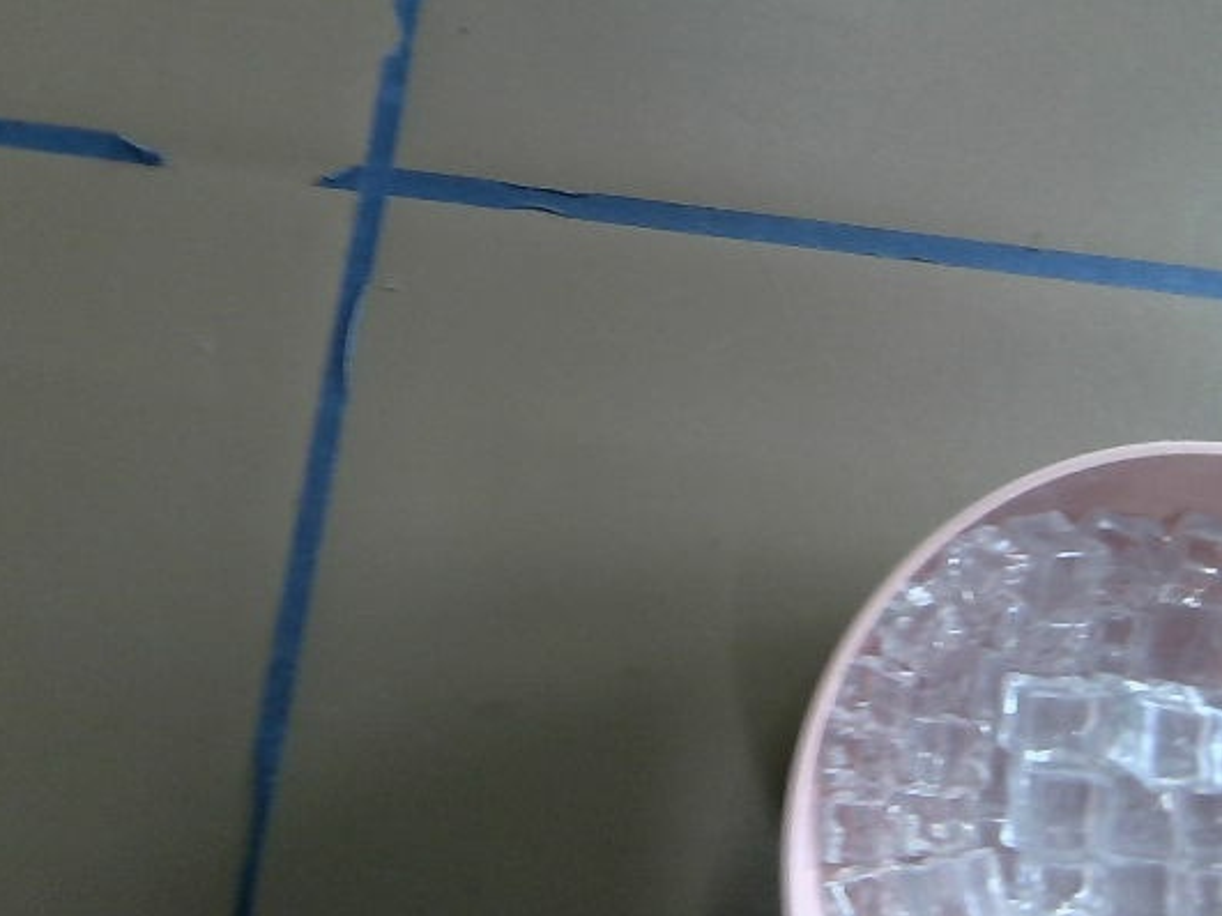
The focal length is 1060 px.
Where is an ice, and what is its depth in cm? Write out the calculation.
Location: (1172, 737)
Opposite edges: (1166, 789), (1173, 683)
Apparent size = √((1173 - 1166)² + (789 - 683)²) = 106 px
True size ≈ 2.9 cm
Depth = focal length · true size / apparent size = 1060 · 2.9 / 106 = 29.0 cm
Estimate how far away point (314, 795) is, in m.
0.349
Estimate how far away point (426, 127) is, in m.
0.375
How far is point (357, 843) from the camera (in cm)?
34.7
